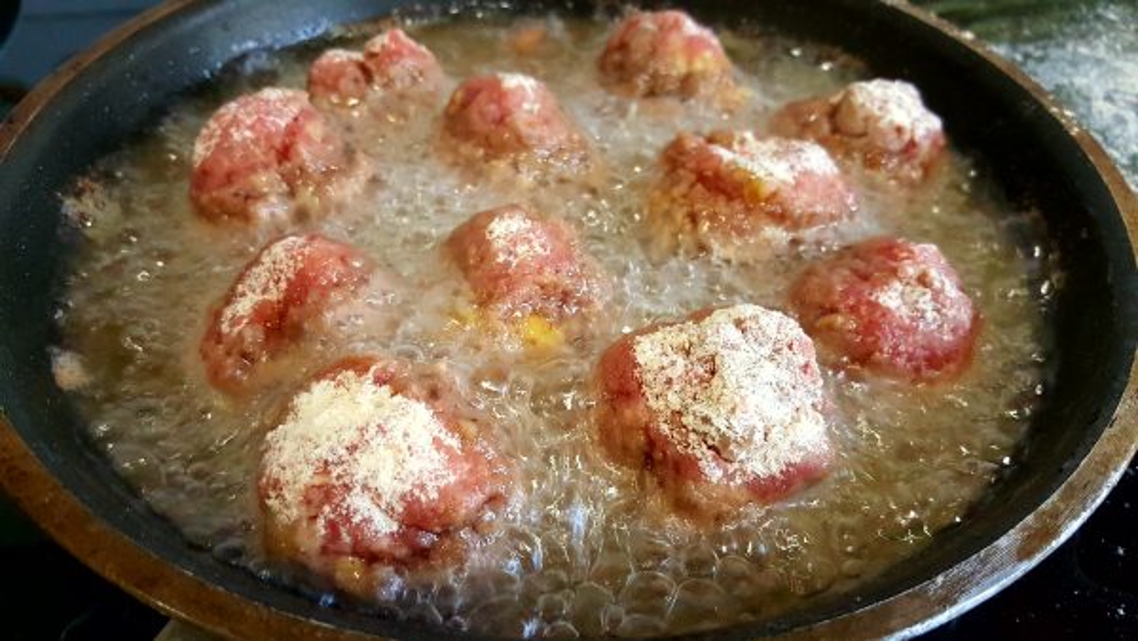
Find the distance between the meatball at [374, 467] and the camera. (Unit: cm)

29 centimetres

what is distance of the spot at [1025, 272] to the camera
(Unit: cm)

37 centimetres

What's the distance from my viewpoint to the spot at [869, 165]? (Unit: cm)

39 centimetres

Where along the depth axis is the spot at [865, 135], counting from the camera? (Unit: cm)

39 centimetres

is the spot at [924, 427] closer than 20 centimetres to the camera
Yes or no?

No

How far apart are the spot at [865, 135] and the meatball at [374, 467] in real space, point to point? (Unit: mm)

167 millimetres

